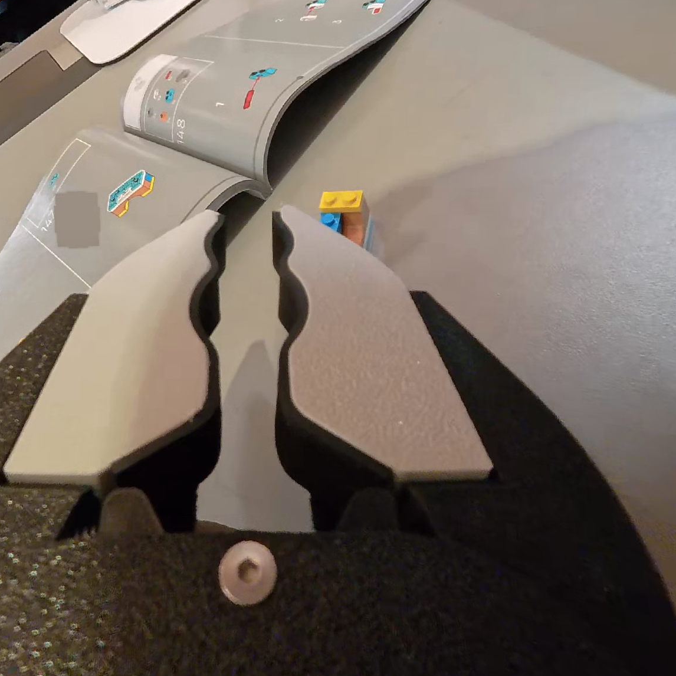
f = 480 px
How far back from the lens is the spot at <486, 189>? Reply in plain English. About 18.8 centimetres from the camera.
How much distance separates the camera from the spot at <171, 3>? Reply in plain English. Estimated at 33.5 centimetres.
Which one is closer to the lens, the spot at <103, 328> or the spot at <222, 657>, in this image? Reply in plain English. Going with the spot at <222, 657>.
